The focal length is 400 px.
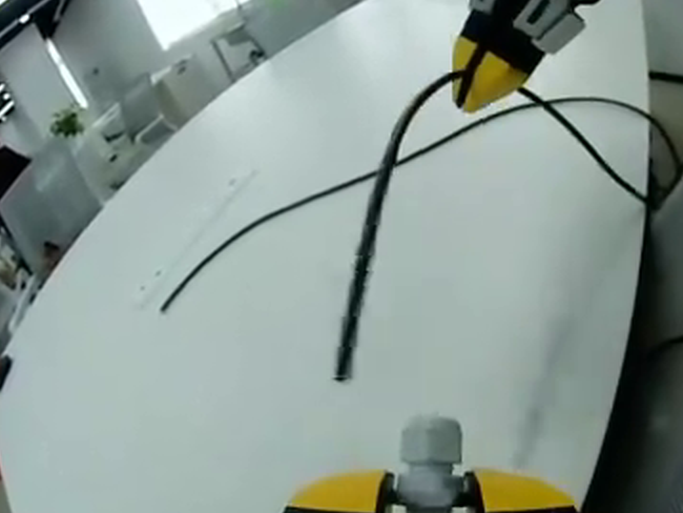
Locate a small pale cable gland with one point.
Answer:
(426, 454)

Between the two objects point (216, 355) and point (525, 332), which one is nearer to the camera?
point (525, 332)

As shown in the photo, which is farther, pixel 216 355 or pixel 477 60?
pixel 216 355

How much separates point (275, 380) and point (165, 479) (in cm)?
16.1

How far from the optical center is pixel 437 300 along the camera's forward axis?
33.8 cm

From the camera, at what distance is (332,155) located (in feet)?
1.931

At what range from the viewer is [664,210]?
26.8 cm

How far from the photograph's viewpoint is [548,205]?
0.357 metres

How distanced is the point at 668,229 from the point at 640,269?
45 mm

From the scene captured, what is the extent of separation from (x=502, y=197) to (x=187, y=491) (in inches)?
16.75

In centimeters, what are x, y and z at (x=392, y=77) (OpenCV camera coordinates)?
(8.5, -35.2, 73.4)

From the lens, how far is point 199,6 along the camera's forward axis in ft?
9.741

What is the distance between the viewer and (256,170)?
0.665m

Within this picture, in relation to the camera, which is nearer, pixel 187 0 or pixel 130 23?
pixel 187 0

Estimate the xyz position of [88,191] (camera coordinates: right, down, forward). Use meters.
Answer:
(-0.930, -0.246, 1.247)

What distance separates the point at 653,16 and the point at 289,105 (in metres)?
1.930

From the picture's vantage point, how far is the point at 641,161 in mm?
344

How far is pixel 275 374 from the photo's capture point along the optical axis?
0.357 meters
